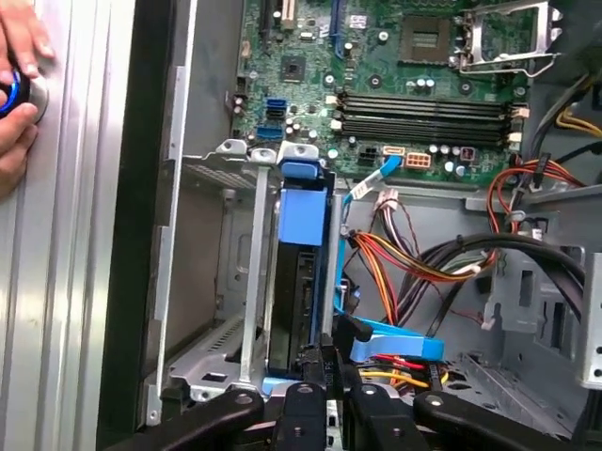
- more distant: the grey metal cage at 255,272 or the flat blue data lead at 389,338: the grey metal cage
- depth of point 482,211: 316 mm
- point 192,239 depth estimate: 260 mm
